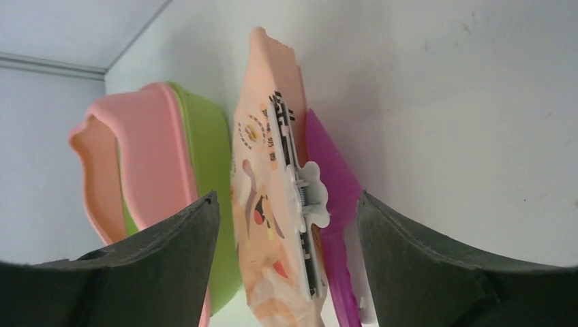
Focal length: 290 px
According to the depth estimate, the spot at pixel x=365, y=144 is 293 millimetres from the camera.
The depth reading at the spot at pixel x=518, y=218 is 212 millimetres.
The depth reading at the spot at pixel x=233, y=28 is 428 millimetres.
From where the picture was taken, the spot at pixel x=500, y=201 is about 218 millimetres away.
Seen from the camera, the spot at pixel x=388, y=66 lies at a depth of 272 millimetres.
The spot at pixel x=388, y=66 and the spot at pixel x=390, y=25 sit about 37 millimetres from each other.
